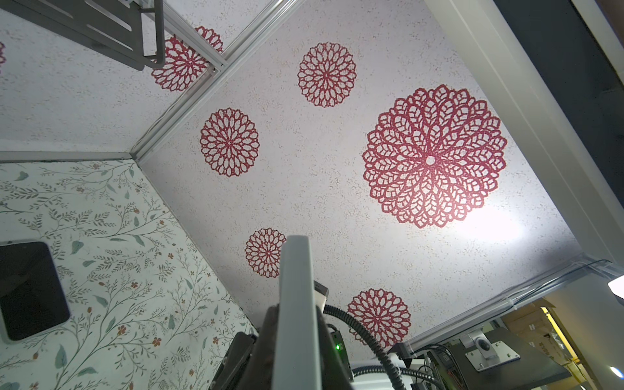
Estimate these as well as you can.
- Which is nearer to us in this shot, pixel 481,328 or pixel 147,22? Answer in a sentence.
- Pixel 147,22 sits closer.
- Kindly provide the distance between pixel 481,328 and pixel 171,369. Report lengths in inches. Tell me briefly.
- Estimated: 34.3 in.
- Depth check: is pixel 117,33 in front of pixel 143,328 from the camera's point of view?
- yes
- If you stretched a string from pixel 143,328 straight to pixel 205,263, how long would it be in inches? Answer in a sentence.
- That's roughly 10.3 in.
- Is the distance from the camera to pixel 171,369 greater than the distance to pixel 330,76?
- no
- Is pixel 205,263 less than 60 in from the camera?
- yes
